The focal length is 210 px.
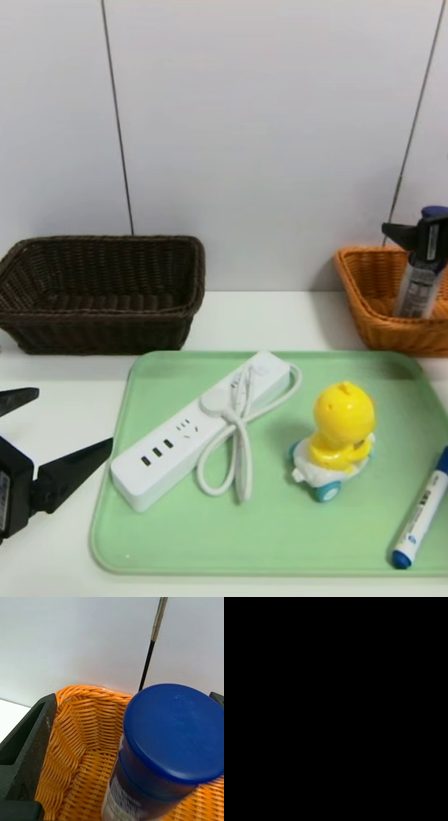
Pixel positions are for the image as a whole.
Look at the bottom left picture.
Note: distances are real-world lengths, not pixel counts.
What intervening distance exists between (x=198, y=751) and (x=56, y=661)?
18.9cm

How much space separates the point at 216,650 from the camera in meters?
0.173

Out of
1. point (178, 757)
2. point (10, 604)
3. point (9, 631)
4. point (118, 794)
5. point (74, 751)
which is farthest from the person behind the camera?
point (74, 751)

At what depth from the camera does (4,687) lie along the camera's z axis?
30.0 cm

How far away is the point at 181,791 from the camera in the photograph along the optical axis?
0.286 feet

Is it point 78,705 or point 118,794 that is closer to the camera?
point 118,794

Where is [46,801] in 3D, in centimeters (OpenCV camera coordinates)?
(-6.4, 9.1, 20.7)

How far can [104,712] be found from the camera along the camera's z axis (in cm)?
24.2

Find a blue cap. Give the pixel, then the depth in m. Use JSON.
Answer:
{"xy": [180, 730], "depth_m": 0.088}

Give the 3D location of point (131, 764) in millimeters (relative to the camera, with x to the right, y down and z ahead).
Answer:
(8, 24, 92)

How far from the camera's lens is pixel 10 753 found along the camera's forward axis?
8.4 centimetres

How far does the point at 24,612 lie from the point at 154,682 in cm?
14.0

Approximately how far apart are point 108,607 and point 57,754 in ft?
0.493

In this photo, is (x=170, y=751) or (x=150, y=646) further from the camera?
(x=150, y=646)

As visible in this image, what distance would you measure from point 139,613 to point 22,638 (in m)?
0.128

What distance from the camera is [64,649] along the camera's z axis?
21.6 cm

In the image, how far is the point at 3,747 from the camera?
3.25 inches

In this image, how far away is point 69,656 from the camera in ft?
0.729
